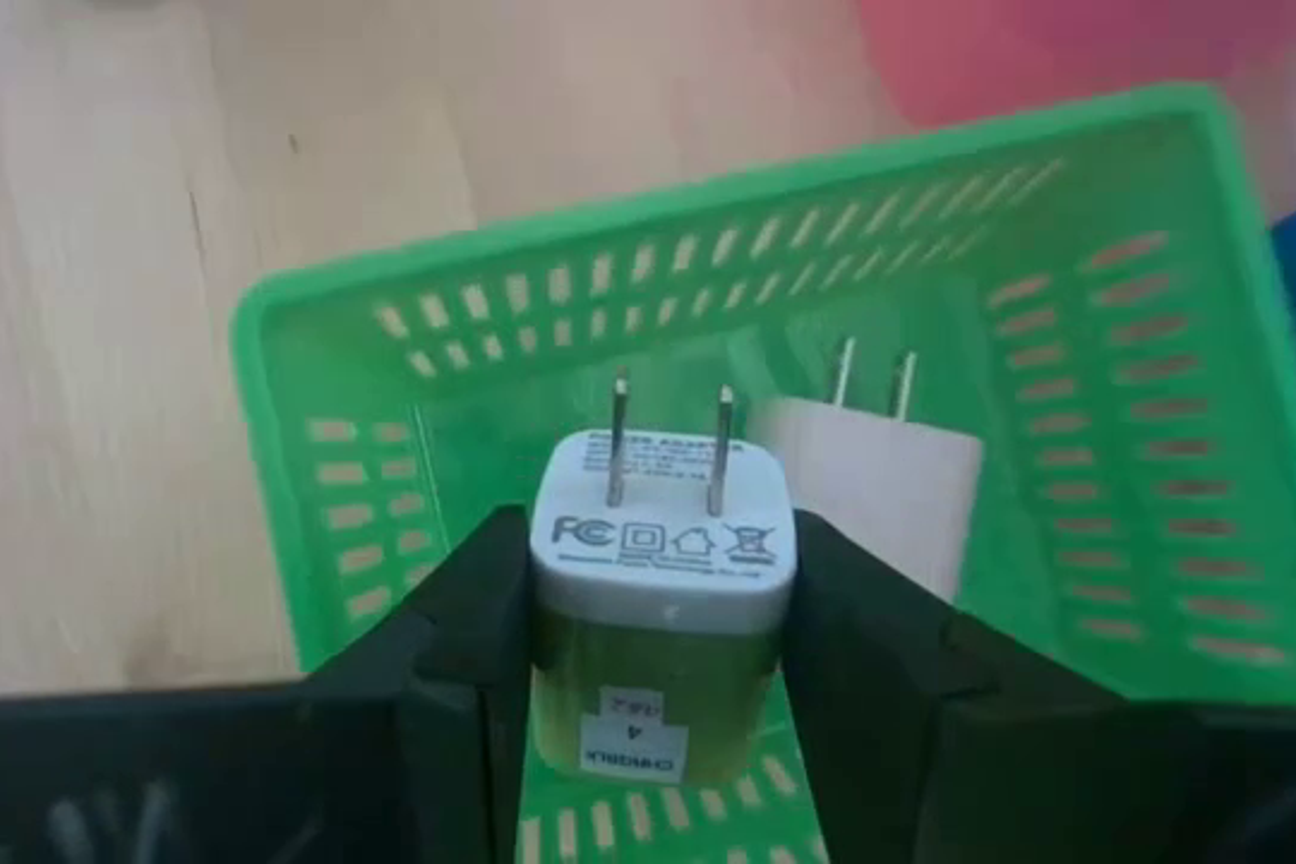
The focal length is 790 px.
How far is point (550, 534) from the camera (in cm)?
9.7
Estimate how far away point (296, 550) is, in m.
0.108
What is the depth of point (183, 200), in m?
0.168
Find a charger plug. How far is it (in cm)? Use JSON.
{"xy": [663, 541], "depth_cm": 9.7}
